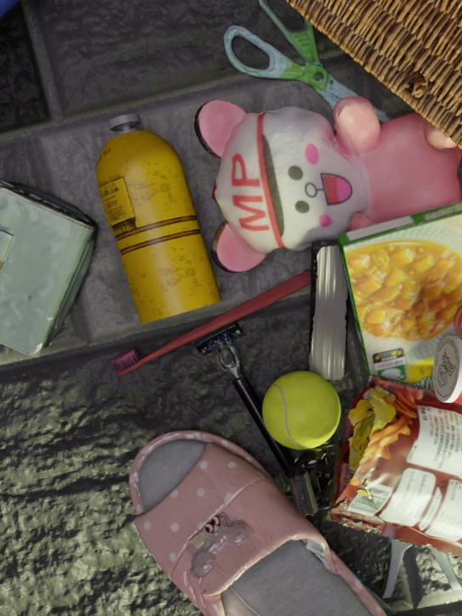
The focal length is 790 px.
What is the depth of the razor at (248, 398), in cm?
67.6
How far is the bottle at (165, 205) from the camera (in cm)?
64.1
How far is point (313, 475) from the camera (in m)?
0.628
